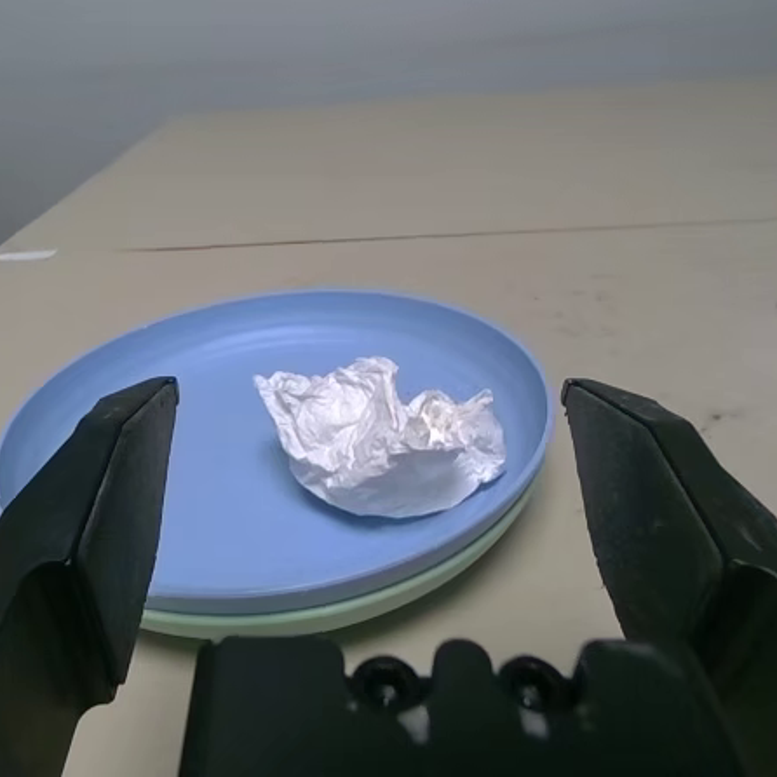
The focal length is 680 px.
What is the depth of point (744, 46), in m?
1.096
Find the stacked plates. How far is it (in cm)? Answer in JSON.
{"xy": [222, 525], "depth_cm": 22.7}
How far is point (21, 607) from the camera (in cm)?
7.3
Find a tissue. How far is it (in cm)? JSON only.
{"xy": [377, 436], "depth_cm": 20.1}
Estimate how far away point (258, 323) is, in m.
0.336
